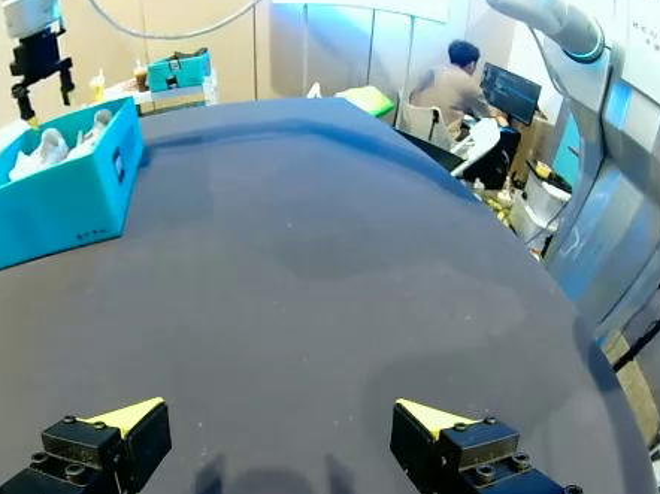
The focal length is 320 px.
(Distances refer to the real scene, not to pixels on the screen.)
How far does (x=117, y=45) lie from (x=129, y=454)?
8.702ft

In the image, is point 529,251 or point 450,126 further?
point 450,126

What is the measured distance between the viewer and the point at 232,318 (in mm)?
310

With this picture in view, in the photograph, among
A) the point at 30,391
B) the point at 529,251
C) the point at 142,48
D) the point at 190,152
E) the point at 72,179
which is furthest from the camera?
the point at 142,48

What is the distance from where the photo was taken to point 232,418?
0.230 metres

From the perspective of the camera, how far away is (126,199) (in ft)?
1.429

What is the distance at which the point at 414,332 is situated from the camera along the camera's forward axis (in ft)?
1.071

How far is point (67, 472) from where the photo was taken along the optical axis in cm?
3.9

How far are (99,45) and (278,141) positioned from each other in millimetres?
2200

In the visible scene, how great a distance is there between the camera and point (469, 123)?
1.934 metres

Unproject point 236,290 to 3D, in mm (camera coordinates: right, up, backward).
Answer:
(-104, -48, -340)

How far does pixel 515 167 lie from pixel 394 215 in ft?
8.233

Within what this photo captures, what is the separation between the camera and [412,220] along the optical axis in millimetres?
491

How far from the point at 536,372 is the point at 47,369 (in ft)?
1.843

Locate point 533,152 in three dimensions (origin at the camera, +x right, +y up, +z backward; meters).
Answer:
(1.764, 0.845, -2.216)

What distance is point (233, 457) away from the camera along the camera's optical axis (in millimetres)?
204

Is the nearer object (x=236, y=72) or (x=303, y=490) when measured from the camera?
(x=303, y=490)
